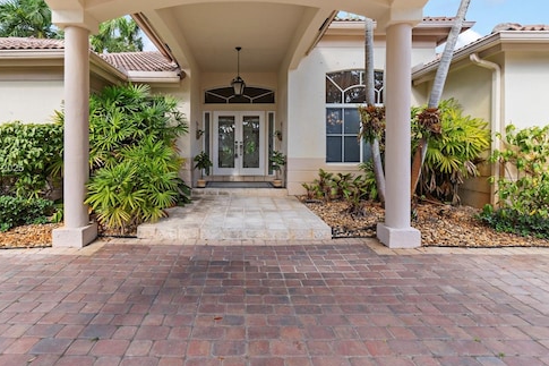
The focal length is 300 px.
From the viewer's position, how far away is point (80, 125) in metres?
3.87

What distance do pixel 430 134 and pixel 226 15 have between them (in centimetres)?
406

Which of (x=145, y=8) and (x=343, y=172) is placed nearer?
(x=145, y=8)

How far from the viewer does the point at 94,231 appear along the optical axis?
13.6ft

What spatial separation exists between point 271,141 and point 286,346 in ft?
25.6

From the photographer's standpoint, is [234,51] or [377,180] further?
[234,51]

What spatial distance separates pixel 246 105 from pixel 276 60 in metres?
1.84

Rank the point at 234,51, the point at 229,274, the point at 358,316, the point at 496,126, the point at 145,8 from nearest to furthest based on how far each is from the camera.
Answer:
the point at 358,316, the point at 229,274, the point at 145,8, the point at 496,126, the point at 234,51

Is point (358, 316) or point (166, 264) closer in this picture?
point (358, 316)

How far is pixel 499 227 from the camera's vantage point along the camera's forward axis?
5.02 metres

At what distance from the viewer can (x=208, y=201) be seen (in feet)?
21.4

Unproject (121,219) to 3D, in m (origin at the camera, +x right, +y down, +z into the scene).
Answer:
(-2.27, 0.53, 4.28)

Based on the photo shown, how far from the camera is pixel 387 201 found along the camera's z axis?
4446mm

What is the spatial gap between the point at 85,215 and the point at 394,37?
16.1 ft

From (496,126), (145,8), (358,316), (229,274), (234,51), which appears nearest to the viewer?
(358,316)

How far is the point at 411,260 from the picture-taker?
3903mm

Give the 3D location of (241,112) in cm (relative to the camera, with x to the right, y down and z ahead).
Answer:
(-108, -223, 941)

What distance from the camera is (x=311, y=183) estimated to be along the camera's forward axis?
7779 mm

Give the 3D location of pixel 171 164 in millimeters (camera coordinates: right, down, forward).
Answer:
(-1873, -332, 5270)

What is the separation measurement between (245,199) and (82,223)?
11.5ft

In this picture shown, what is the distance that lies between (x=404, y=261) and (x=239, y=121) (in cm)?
682

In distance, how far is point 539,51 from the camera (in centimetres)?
562

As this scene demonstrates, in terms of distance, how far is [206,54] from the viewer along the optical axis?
741 centimetres
